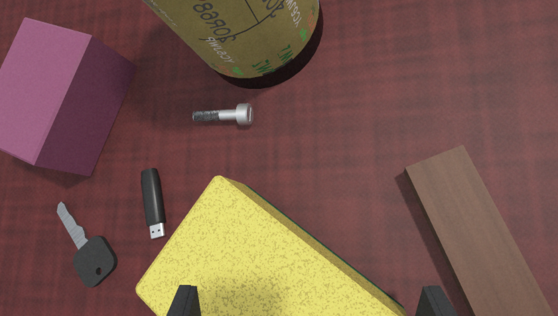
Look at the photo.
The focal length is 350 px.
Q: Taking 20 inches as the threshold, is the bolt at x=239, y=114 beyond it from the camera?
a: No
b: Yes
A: a
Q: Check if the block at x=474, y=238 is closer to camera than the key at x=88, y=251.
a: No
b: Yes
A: b
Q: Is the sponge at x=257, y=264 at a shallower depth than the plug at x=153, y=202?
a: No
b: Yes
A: b
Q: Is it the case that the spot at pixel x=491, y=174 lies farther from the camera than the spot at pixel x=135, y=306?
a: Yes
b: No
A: b
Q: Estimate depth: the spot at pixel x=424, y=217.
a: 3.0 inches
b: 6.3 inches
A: b
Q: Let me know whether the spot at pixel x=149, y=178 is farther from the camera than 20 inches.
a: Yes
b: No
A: b
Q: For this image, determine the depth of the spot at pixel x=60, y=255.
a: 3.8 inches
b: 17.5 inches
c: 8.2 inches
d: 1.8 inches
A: c
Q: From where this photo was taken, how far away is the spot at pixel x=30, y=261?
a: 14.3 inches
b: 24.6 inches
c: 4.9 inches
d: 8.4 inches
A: d
